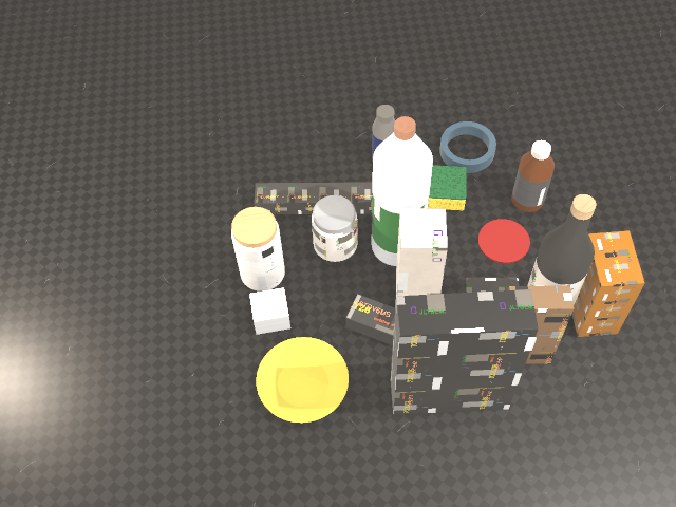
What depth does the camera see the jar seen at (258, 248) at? ~4.5ft
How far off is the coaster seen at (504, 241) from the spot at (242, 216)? ~1.5ft
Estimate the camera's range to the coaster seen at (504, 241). ~4.9ft
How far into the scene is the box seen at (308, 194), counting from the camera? ~5.0ft
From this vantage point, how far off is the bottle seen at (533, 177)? ~4.8ft
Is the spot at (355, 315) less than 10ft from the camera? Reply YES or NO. YES
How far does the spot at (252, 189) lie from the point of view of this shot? ~5.2ft
